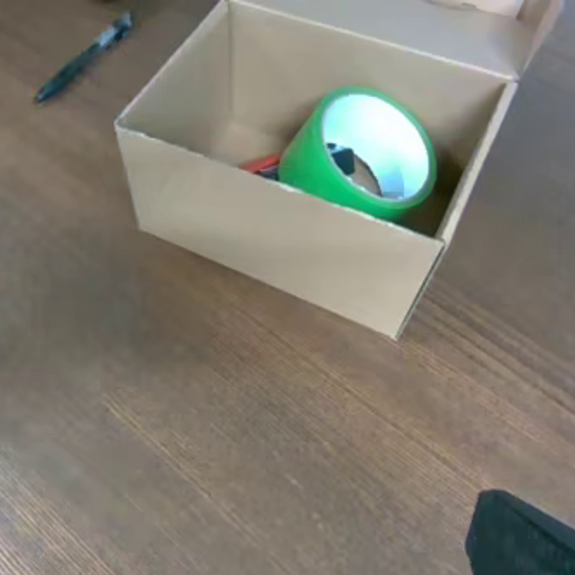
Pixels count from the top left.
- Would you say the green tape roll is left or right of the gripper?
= right
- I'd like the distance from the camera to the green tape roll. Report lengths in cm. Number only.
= 36.5
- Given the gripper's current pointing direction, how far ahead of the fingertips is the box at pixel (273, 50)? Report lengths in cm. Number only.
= 36.9
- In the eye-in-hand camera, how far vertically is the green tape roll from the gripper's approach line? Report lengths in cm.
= up: 3.1
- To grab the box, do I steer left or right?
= right
